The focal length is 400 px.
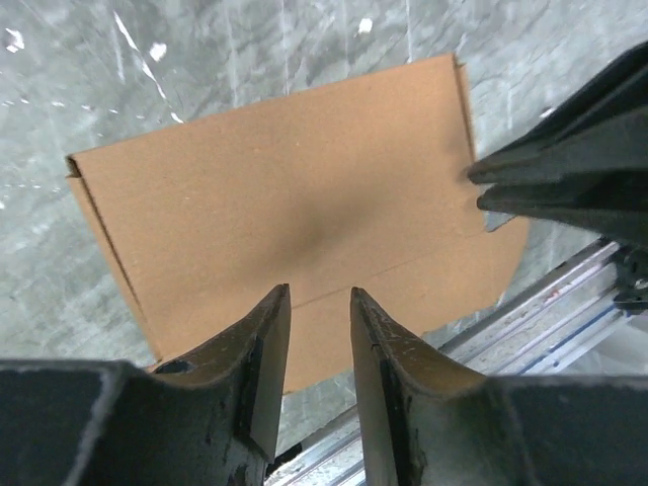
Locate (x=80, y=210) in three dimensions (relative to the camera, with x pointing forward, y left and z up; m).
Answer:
(0.198, 0.122, 0.018)

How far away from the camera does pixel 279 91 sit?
8.46 inches

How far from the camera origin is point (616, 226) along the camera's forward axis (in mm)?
133

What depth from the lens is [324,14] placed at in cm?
21.2

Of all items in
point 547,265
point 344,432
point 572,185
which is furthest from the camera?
point 547,265

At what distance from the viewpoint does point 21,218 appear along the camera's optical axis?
0.191 meters

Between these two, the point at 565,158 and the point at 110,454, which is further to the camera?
the point at 565,158

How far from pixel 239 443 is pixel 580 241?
0.337 meters

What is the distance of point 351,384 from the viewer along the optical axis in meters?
0.282

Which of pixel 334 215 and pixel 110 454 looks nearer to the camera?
pixel 110 454

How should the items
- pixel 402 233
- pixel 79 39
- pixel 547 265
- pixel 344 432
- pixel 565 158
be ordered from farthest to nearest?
1. pixel 547 265
2. pixel 344 432
3. pixel 402 233
4. pixel 79 39
5. pixel 565 158

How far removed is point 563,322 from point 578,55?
210 mm

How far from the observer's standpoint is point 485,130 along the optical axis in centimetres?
26.4

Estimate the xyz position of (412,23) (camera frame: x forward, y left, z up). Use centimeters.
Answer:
(22.9, -5.2, 12.9)

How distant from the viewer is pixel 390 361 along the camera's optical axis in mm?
82

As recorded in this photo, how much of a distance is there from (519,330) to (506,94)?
18.5cm

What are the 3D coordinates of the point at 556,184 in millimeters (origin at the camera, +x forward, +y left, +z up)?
(164, -97, 25)

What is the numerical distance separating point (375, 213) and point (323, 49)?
3.77 inches

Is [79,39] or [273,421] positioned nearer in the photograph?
[273,421]

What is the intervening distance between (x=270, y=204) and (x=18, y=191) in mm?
121

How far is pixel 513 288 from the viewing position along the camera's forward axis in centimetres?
30.9

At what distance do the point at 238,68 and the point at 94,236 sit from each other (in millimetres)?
115

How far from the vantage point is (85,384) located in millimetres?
34
